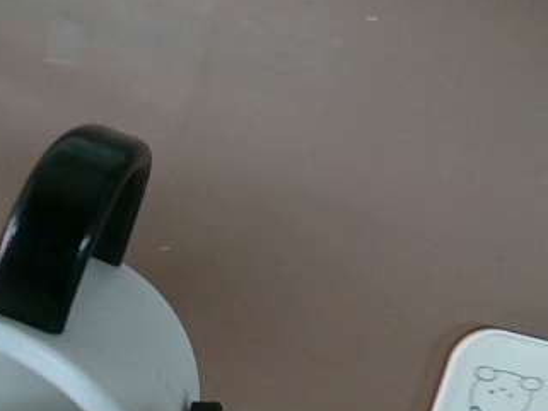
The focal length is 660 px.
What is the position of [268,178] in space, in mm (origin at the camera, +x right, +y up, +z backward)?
(-5, 20, -484)

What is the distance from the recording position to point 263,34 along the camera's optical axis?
46.4 cm

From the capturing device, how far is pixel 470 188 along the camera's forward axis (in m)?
0.51

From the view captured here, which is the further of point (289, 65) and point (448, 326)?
point (448, 326)

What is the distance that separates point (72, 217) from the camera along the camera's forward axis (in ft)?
0.38

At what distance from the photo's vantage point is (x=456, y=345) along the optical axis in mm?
535

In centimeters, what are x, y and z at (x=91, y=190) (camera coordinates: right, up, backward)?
(-3.4, 0.3, -11.9)

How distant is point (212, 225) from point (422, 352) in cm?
19.6

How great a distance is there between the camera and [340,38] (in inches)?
18.67

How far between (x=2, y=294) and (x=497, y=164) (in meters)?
0.46

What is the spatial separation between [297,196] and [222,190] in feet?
0.18

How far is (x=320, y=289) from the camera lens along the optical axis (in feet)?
1.66

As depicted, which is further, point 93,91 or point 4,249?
point 93,91

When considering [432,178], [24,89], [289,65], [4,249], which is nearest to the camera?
[4,249]

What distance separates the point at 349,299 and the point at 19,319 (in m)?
0.41

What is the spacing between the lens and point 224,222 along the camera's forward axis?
48.4cm

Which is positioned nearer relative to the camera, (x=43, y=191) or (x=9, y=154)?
(x=43, y=191)

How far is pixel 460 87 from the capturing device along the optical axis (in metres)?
0.50

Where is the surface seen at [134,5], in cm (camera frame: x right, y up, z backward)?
(-9.6, 13.7, -44.5)

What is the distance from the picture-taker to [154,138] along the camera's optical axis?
46.5 centimetres

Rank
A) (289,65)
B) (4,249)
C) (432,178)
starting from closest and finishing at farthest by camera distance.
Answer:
(4,249) < (289,65) < (432,178)

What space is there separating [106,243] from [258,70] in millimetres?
328

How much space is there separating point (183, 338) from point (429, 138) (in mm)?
366
